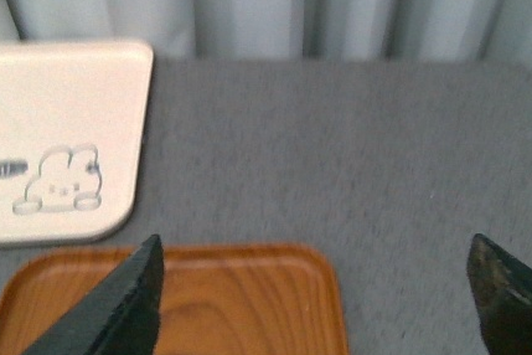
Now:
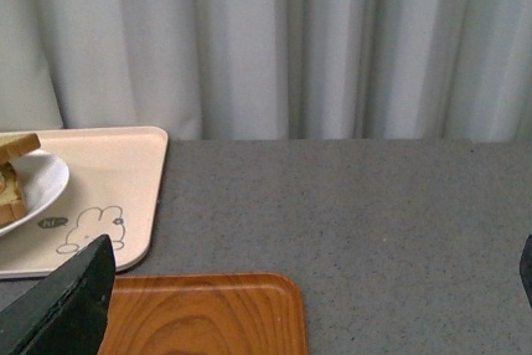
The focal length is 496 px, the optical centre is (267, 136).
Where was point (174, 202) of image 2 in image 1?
[164, 142]
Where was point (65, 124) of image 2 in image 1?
[20, 34]
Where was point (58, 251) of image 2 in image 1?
[16, 209]
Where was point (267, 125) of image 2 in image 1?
[277, 42]
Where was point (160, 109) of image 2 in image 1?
[143, 20]
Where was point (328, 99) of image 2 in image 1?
[354, 10]
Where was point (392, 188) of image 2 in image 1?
[435, 125]
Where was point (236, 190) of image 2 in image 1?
[241, 126]
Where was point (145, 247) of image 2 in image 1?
[129, 204]
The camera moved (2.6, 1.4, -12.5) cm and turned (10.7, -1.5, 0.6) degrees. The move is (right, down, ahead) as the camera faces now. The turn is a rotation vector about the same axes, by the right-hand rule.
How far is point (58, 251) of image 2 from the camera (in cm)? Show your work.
In image 1: (16, 209)
Lens distortion: small
With the camera's turn undone = (16, 209) rotated by (-10.7, 1.5, -0.6) degrees = (22, 309)
Disparity in y = 309 - 251 = 58 px
Pixels from centre = 309 - 136 = 173 px
Depth = (focal length * move down - pixels from centre * move ahead) / disparity = (496 * 1.4 - 173 * (-12.5)) / 58 = (694.4 - (-2162.5)) / 58 = 2856.9 / 58 = 49.3 cm
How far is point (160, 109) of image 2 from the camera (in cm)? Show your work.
In image 1: (143, 20)
Lens distortion: small
With the camera's turn undone = (143, 20) rotated by (-10.7, 1.5, -0.6) degrees = (159, 116)
Disparity in y = 116 - 109 = 7 px, too small to triangulate
Depth ≈ 67.8 cm
